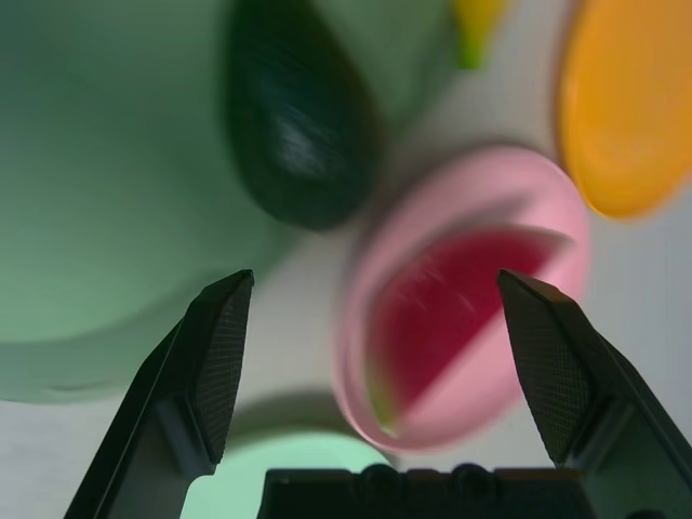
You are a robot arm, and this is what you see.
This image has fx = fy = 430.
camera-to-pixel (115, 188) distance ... 6.6 inches
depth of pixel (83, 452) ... 7.6 inches
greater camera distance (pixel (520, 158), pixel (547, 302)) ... Pixel (520, 158)
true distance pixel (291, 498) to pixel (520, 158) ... 9.0 inches
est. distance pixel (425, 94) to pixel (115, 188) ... 5.9 inches
